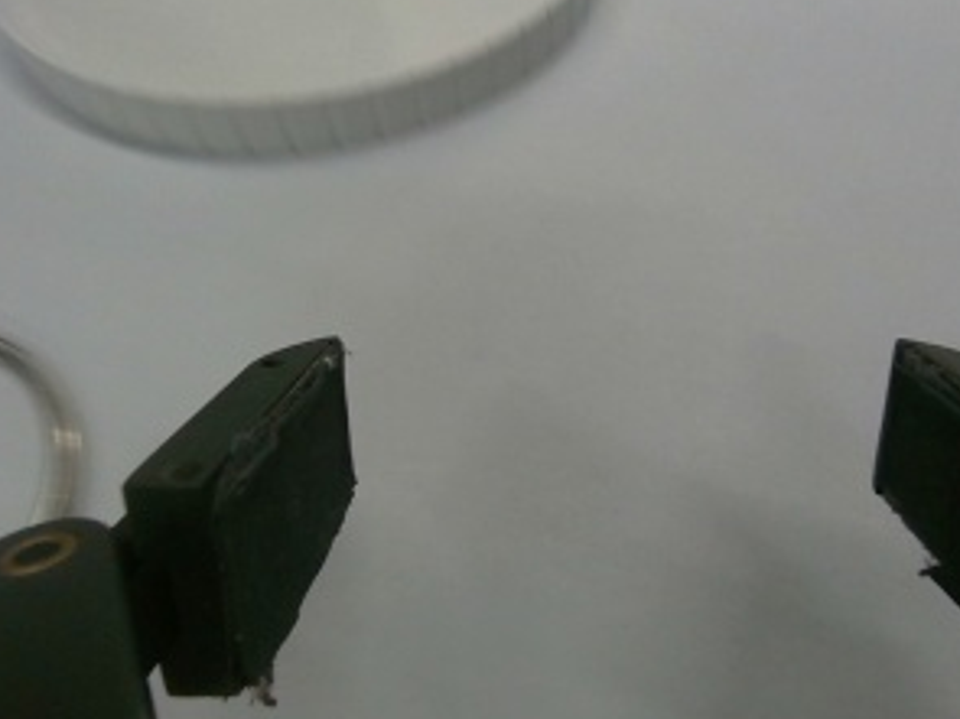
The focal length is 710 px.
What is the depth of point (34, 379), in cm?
13.2
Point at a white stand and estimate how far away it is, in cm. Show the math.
Location: (209, 50)
Edges: (21, 52), (551, 52)
Span in the image = 551 - 21 = 530 px
Real span ≈ 12.6 cm
Distance = focal length * real span / span in the image = 710 * 12.6 / 530 = 16.9 cm
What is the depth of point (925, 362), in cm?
8.5
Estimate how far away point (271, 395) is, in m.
0.077
